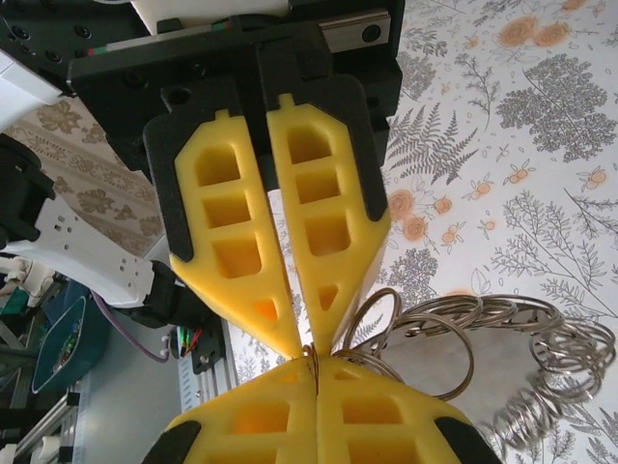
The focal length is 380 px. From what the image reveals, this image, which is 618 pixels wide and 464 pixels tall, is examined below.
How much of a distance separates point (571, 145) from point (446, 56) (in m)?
0.218

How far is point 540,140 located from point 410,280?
0.188 m

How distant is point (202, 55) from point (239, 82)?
0.013 meters

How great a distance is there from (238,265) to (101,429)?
0.836 m

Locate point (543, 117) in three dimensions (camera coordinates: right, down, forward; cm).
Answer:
(23.0, -11.4, 37.2)

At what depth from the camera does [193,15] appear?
0.119 meters

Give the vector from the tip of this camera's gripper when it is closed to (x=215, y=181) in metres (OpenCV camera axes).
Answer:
(-0.028, -0.049, 0.011)

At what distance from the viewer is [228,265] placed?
10.0 centimetres

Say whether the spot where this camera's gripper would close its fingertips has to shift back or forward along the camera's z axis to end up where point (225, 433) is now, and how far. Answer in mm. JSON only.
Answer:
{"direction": "back", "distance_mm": 32}

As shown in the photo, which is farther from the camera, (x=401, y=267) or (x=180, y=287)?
(x=180, y=287)

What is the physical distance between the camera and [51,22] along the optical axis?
0.503ft

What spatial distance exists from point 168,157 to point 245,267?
1.37 inches

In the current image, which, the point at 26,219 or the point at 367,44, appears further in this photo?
the point at 26,219

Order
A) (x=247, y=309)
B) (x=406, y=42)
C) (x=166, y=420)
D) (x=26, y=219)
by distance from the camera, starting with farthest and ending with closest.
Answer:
(x=166, y=420) > (x=406, y=42) > (x=26, y=219) > (x=247, y=309)

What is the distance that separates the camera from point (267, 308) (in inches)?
3.62

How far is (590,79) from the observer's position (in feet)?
1.162

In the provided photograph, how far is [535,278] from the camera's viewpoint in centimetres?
32.2

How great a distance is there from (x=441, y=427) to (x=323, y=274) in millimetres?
42

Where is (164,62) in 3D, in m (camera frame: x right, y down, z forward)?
(-0.040, -0.046, 0.101)

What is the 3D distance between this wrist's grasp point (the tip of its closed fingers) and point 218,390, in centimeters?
50.9

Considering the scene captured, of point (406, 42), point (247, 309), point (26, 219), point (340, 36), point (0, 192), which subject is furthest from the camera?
point (406, 42)

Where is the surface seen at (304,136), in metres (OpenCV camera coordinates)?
(-0.002, -0.025, 0.100)

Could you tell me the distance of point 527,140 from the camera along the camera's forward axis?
37.3cm

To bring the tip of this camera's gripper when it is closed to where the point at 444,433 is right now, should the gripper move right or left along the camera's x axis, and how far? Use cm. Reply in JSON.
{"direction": "right", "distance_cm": 2.0}

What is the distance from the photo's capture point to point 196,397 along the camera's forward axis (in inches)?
22.57

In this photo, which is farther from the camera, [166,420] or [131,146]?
[166,420]

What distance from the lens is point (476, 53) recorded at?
45.8 cm
